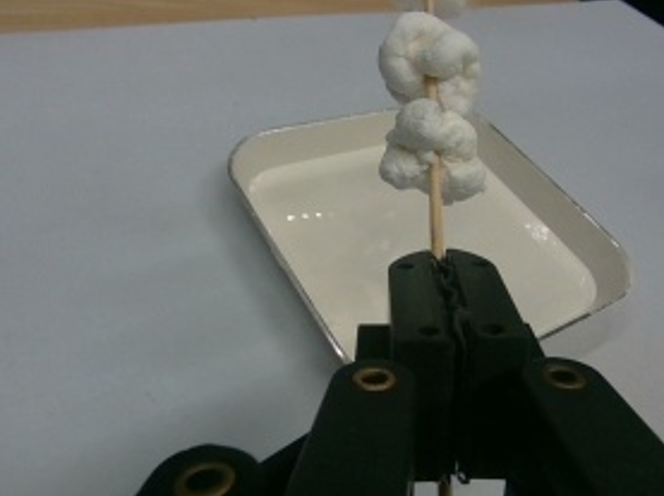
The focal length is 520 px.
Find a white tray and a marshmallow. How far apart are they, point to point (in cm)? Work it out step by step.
White tray: pixel (341, 224), depth ≈ 24.3 cm
Marshmallow: pixel (425, 49), depth ≈ 10.4 cm
Gap in the image plane ≈ 3.6 cm
Depth gap = 24.3 - 10.4 = 13.9 cm
Total distance = sqrt(gap in the image plane^2 + depth gap^2) = sqrt(3.6^2 + 13.9^2) = 14.4 cm
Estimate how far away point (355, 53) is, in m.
0.353
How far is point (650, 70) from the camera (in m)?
0.436
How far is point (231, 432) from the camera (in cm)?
17.2
